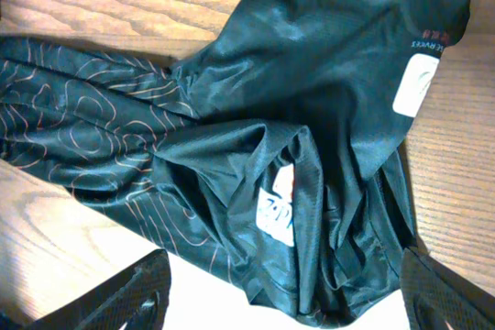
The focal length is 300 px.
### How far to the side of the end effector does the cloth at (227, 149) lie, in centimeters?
4.1 centimeters left.

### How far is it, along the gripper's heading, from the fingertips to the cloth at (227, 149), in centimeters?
Around 13.0 centimeters forward.

